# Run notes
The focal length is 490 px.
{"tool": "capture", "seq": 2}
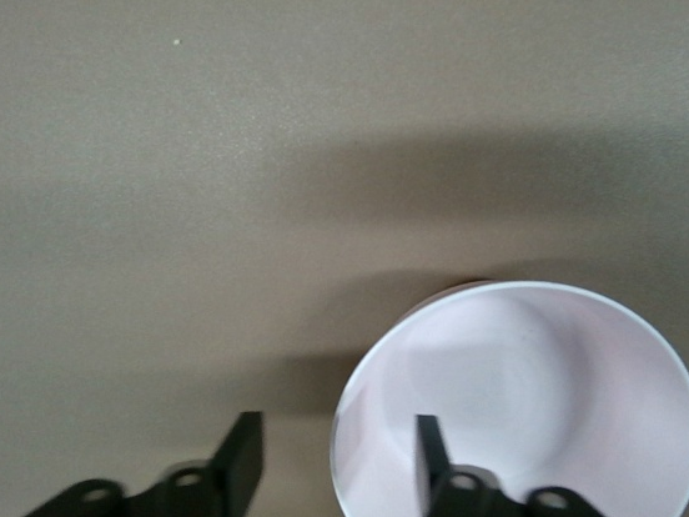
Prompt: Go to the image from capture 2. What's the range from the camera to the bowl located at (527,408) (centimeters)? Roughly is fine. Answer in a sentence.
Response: Along the camera's viewing axis, the bowl located at (527,408) is 19 centimeters out.

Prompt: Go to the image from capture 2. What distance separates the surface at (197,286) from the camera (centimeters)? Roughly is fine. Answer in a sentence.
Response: The camera sees the surface at (197,286) at a depth of 19 centimeters.

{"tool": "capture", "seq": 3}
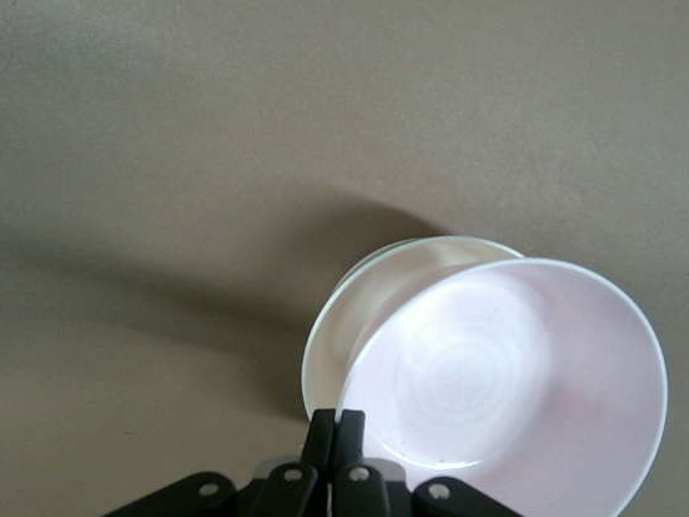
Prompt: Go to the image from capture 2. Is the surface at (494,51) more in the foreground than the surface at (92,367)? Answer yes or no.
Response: Yes.

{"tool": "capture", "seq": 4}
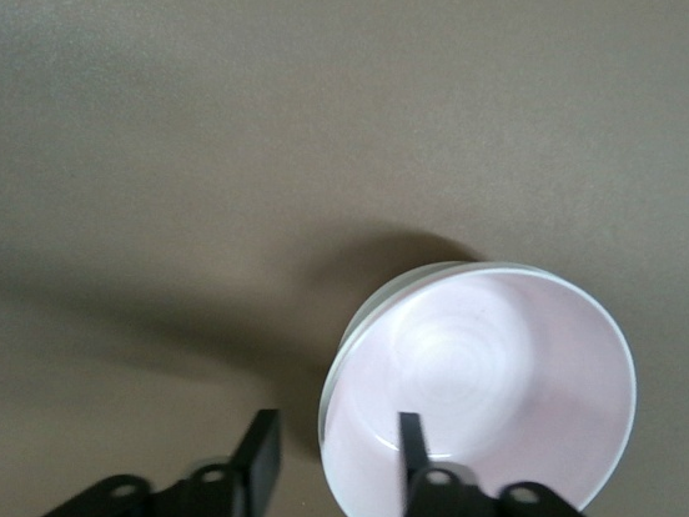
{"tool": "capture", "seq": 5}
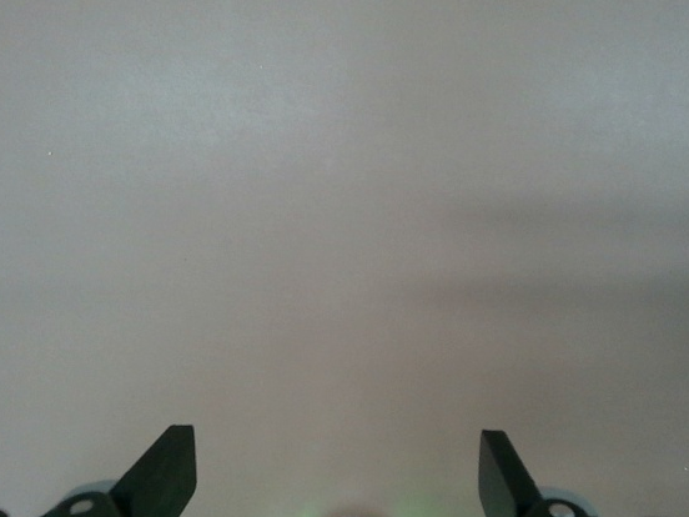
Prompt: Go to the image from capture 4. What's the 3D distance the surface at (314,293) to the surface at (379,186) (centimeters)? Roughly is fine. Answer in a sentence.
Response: The 3D distance between the surface at (314,293) and the surface at (379,186) comes to 5 centimeters.

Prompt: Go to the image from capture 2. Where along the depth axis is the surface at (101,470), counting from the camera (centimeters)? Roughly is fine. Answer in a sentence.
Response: The photo places the surface at (101,470) at a depth of 21 centimeters.

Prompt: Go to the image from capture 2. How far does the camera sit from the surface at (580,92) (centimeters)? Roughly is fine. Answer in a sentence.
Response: From the lens, the surface at (580,92) is about 17 centimeters away.

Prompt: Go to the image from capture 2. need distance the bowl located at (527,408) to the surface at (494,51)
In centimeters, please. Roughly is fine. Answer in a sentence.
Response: The straight-line distance between the bowl located at (527,408) and the surface at (494,51) is 14 centimeters.

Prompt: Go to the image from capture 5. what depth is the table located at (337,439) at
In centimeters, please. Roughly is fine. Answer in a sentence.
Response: The distance between the lens and the table located at (337,439) is 67 centimeters.

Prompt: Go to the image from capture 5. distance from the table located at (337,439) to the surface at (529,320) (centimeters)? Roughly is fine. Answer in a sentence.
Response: Going straight from the table located at (337,439) to the surface at (529,320) covers 31 centimeters.

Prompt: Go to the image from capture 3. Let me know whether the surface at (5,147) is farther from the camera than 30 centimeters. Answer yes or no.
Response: No.

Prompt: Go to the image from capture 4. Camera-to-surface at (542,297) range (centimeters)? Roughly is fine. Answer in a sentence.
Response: From the lens, the surface at (542,297) is about 18 centimeters away.

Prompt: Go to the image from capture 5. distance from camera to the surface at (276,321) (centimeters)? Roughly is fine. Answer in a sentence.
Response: In camera coordinates, the surface at (276,321) has a depth of 65 centimeters.

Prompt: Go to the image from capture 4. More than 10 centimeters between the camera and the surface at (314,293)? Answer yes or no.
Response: Yes.

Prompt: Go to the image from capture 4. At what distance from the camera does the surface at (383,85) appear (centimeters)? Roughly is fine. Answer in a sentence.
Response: The range from the camera to the surface at (383,85) is 19 centimeters.

